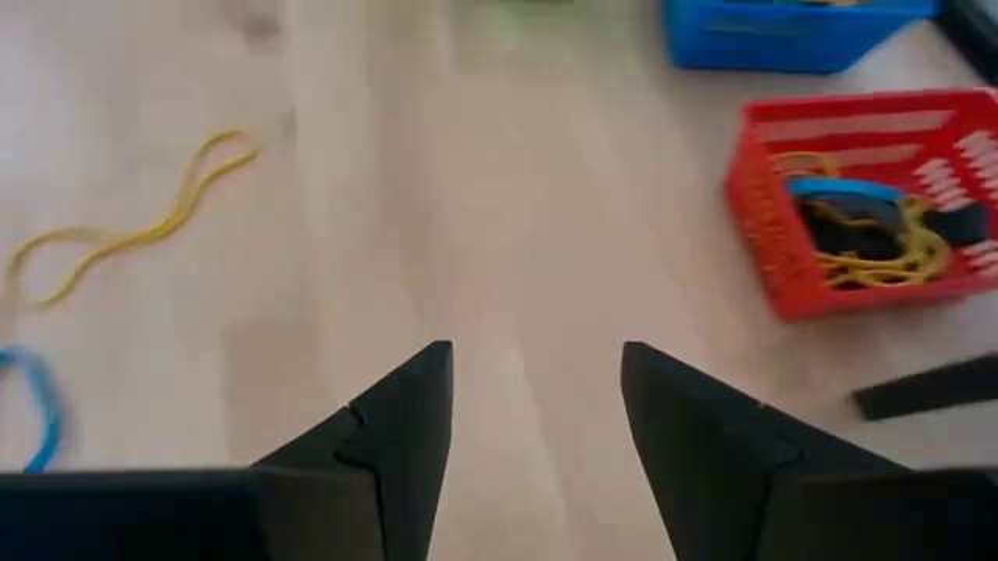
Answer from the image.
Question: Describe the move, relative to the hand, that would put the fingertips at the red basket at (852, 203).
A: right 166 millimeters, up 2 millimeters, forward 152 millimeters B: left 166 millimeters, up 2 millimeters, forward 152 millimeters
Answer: A: right 166 millimeters, up 2 millimeters, forward 152 millimeters

